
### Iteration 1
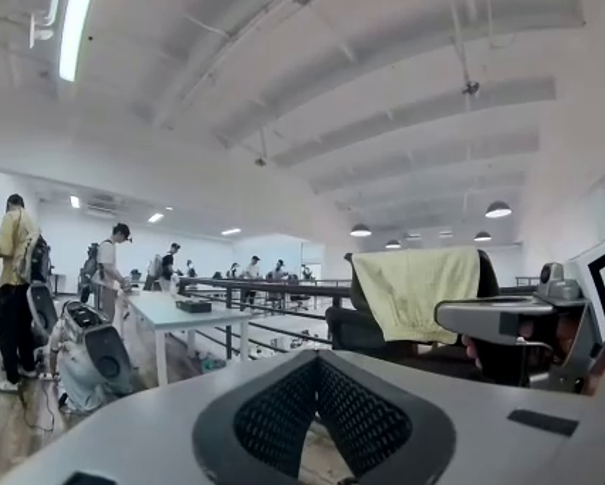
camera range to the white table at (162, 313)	1.5 metres
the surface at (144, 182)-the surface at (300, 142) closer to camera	The surface at (144, 182)
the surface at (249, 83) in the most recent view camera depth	2.5 metres

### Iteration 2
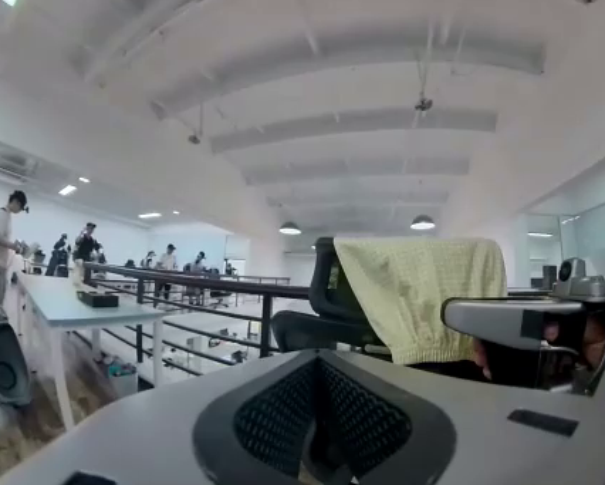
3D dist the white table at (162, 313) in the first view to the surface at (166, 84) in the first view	2.9 metres
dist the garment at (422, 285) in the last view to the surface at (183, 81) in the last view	3.7 metres
